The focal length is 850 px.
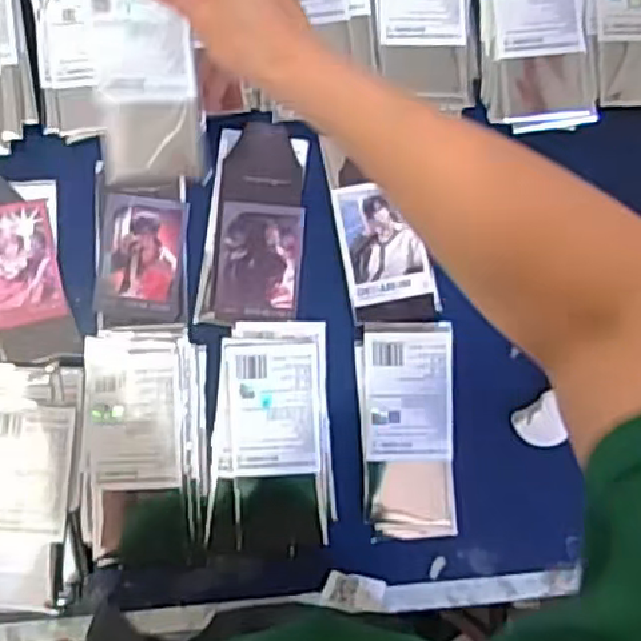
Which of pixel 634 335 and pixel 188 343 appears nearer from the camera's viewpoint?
pixel 634 335

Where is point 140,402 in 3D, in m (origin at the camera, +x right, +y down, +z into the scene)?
(-0.140, 0.063, 0.659)

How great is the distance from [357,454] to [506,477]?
118 mm

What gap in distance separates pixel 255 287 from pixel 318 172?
106 mm

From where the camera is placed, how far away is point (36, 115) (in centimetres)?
63.5

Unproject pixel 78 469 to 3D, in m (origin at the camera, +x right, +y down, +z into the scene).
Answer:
(-0.186, 0.113, 0.653)

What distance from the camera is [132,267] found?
0.667 metres

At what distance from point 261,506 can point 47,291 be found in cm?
23.9

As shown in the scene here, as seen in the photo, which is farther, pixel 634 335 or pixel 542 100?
pixel 542 100

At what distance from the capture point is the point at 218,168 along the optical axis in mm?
674

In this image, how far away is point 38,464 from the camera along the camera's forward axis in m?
0.649

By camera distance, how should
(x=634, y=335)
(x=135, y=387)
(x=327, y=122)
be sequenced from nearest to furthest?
(x=634, y=335) → (x=327, y=122) → (x=135, y=387)

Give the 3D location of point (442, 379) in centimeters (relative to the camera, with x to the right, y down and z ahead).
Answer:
(9.6, 4.6, 69.8)

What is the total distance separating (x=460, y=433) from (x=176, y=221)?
28.3cm

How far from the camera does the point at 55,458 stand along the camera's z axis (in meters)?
0.649

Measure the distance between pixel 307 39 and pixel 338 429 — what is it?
1.114 ft

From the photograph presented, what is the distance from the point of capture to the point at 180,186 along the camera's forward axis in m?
0.670

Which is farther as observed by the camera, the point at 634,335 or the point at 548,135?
the point at 548,135

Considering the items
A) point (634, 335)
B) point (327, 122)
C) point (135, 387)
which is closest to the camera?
point (634, 335)

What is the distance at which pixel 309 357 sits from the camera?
2.229 feet

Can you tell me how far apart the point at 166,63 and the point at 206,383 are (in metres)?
0.258

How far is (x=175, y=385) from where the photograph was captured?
0.659 metres

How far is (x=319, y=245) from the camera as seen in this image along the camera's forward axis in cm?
68.5
